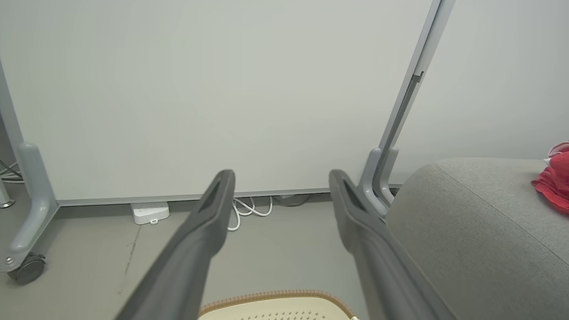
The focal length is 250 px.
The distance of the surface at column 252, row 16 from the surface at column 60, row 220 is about 74.6 centimetres.
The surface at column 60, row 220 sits 68.7 centimetres from the camera.
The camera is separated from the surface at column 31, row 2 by 43.6 centimetres.
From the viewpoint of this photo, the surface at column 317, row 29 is 60.0 centimetres away.
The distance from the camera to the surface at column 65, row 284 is 53.8 centimetres.
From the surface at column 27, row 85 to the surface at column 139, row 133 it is 22.9 centimetres.
